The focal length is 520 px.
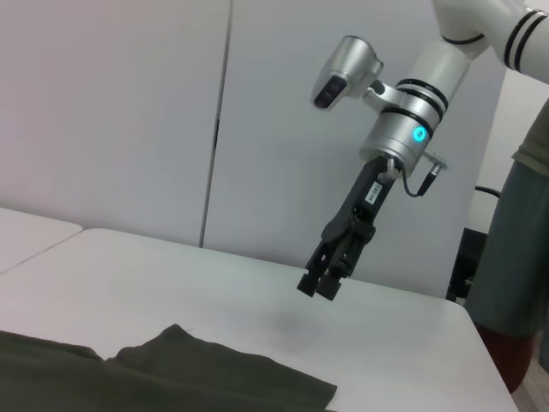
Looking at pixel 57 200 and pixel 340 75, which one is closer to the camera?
pixel 340 75

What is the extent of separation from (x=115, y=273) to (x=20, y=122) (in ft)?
1.068

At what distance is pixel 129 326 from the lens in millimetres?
556

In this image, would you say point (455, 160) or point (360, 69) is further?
point (455, 160)

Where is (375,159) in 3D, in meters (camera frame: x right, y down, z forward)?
(0.106, -0.050, 0.521)

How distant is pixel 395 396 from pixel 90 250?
45.9 centimetres

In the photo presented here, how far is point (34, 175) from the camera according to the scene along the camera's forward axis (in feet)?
2.776

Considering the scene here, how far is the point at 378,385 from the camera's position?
52.4 cm

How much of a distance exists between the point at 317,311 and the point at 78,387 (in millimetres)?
321

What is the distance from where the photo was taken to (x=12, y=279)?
619 mm

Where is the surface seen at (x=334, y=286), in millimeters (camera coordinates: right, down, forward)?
(63, 74, 501)

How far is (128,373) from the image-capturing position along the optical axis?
457mm

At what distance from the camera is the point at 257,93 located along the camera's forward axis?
77.1 cm

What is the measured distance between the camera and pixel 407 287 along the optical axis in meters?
0.815

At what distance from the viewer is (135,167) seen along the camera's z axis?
2.694ft

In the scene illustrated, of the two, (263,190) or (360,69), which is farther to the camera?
(263,190)

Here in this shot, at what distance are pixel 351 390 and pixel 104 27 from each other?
0.609m

